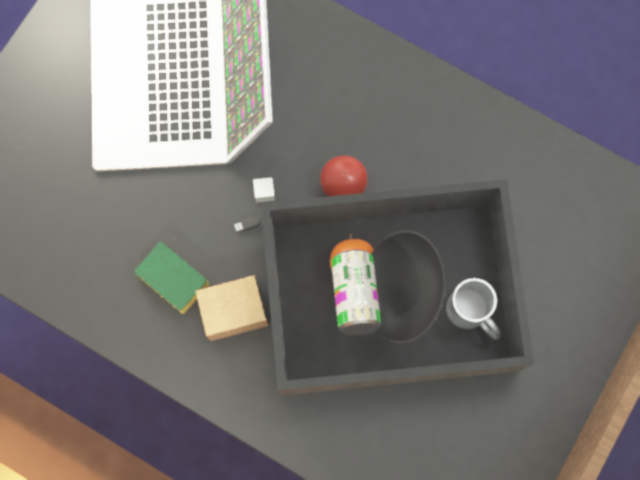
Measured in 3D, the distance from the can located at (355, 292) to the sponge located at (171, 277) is thirty-three centimetres.
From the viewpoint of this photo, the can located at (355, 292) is one hundred fifty-four centimetres away.
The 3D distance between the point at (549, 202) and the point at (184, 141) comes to sixty-four centimetres.
